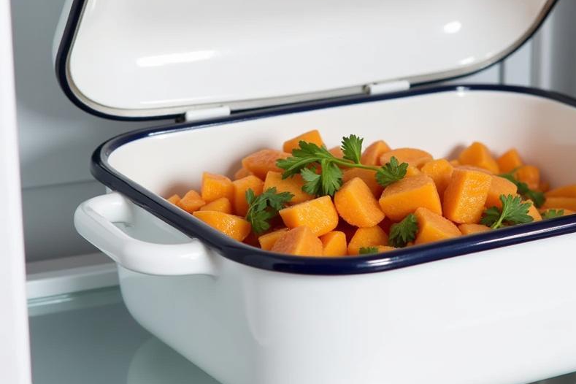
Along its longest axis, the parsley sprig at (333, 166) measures 0.060 m.
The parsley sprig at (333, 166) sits 0.751 m from the camera.
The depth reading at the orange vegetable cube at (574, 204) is 0.812 m.
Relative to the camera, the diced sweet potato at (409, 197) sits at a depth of 0.722 m.
